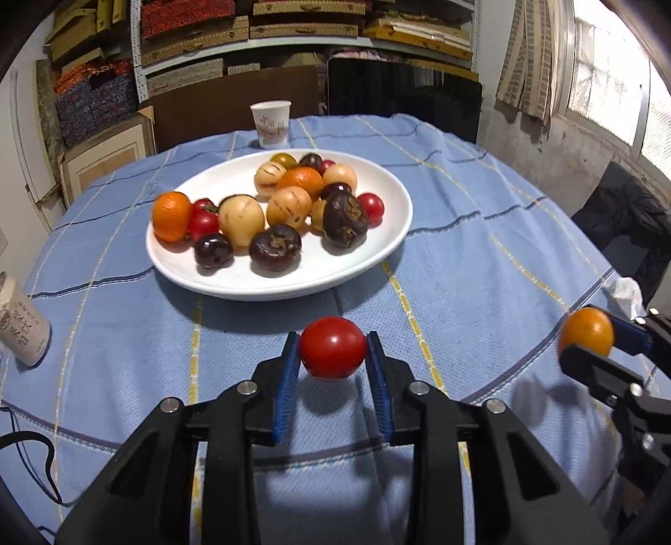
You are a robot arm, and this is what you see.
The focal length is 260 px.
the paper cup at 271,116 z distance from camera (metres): 0.371
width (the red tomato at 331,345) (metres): 0.030
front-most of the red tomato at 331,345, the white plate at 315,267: red tomato
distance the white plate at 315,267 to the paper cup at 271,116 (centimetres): 32.8
